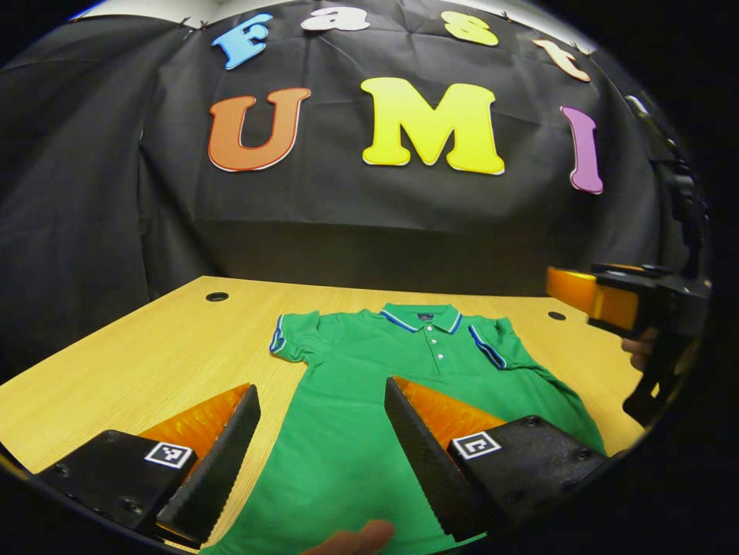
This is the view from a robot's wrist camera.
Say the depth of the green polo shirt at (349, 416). 24.1 cm.
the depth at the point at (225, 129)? 49.9 cm.
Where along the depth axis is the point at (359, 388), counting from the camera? 29.4 cm.
